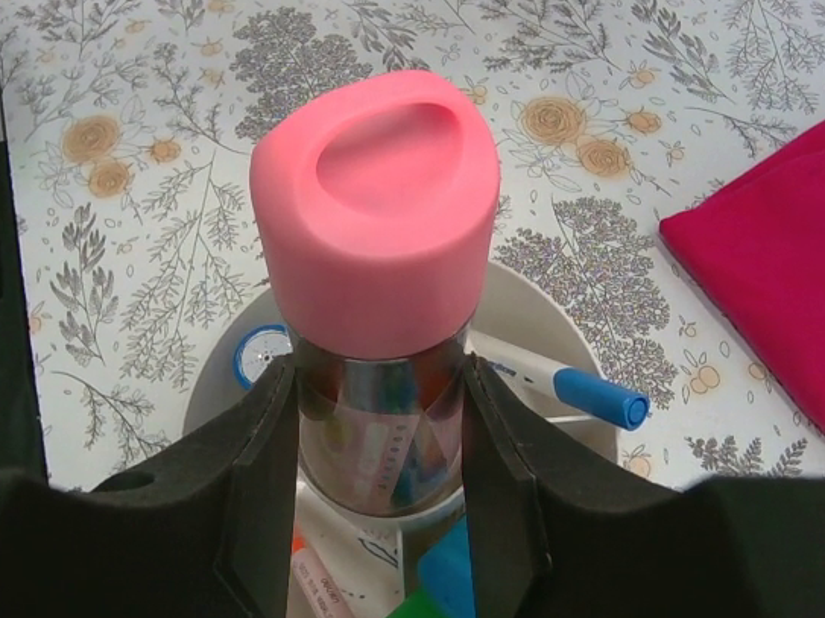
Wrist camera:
How far are you from the pink cap at pixel x=376, y=182? Measure from the fingertips. Report lengths in centimetres. Round it.
7 centimeters
How far should I advance the hand so its fingertips are level with the magenta cloth at pixel x=780, y=246 in centimetres? Round it.
13 centimeters
Please say if the magenta cloth at pixel x=780, y=246 is on the left or right of the tool.
right
